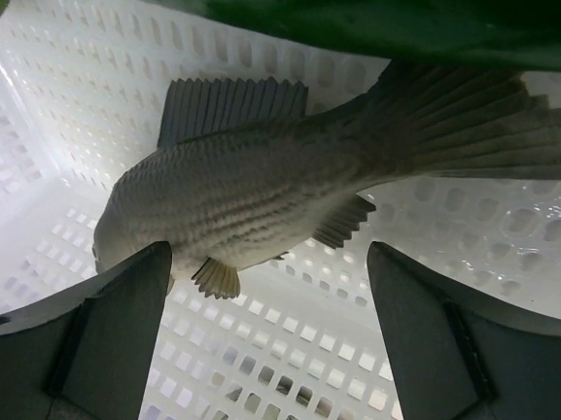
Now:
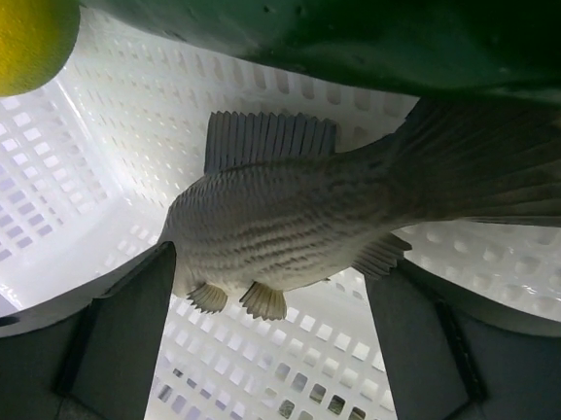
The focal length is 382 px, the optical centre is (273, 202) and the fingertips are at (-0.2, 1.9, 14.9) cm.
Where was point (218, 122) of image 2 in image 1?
[178, 90]
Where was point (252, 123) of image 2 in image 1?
[217, 89]
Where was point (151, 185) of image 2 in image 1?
[92, 164]
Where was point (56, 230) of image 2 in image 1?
out of view
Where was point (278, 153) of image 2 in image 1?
[244, 118]
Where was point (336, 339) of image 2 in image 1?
[285, 322]
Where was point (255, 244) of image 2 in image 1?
[214, 215]
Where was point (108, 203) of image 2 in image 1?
[42, 184]
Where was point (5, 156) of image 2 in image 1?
out of view
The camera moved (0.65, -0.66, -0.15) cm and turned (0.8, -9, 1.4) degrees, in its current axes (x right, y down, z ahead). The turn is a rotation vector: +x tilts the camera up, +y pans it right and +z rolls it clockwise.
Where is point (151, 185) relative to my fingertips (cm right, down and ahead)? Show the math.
In image 1: (92, 164)
Lens distortion: small
Without the rotation = (92, 164) rotated by (-0.8, 9, -1.4) degrees = (160, 175)
Disparity in y = 175 - 185 = -10 px
Pixels from centre = 175 - 202 = -27 px
Depth = (focal length * move down - pixels from centre * move ahead) / disparity = (382 * (-0.66) - (-27) * (-0.15)) / (-10) = (-252.12 - 4.05) / (-10) = -256.17 / (-10) = 25.6 cm
Right of the camera = (x - centre x) * depth / focal length = (151 - 273) * 25.6 / 382 = -8.2 cm
Down from the camera = (y - centre y) * depth / focal length = (185 - 202) * 25.6 / 382 = -1.1 cm
Offset = (right, down, depth) - fingertips = (-8.2, -1.1, 25.6) - (-0.2, 1.9, 14.9) = (-8.0, -3.0, 10.7) cm
If I closed now, would that point be between the fingertips? no
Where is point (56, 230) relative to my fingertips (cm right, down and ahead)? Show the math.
In image 1: out of view, so can't triangulate
Depth by eye: about 25.8 cm
Right of the camera = (x - centre x) * depth / focal length = (56 - 273) * 25.8 / 382 = -14.7 cm
Down from the camera = (y - centre y) * depth / focal length = (230 - 202) * 25.8 / 382 = 1.9 cm
Offset = (right, down, depth) - fingertips = (-14.7, 1.9, 25.8) - (-0.2, 1.9, 14.9) = (-14.5, 0.0, 10.9) cm
If I closed now, would that point be between the fingertips? no
